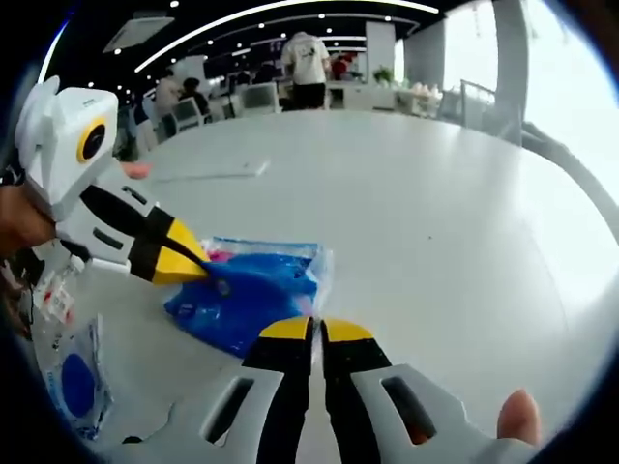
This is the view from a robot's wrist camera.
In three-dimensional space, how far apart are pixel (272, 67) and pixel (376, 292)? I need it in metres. 2.68 meters.
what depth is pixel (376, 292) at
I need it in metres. 0.16 meters.
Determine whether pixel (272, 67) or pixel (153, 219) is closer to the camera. Pixel (153, 219).
